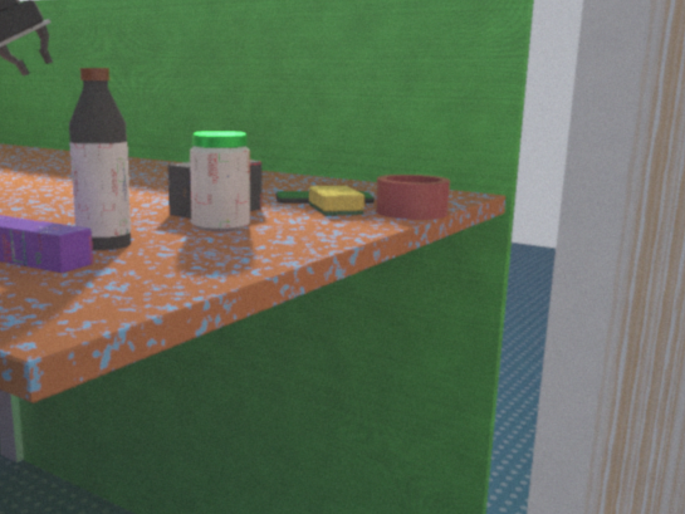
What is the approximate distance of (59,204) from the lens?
3.497ft

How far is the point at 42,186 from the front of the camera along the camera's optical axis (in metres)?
1.224

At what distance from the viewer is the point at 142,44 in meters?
1.594

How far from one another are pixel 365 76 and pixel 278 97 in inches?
7.60

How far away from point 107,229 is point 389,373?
76.2cm

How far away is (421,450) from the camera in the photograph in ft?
4.655

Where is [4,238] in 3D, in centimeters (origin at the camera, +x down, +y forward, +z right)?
(-1.9, 72.5, -33.8)

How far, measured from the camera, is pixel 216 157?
0.880m

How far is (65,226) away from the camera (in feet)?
2.398

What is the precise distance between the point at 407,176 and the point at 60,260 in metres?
0.549

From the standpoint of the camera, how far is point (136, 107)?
1639mm

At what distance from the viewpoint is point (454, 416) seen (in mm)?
1369

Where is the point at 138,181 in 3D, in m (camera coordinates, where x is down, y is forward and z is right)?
(-0.134, 1.306, -0.361)

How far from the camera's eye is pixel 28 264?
2.354 ft

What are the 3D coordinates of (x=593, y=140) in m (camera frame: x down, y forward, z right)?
(-0.040, 0.263, 0.085)
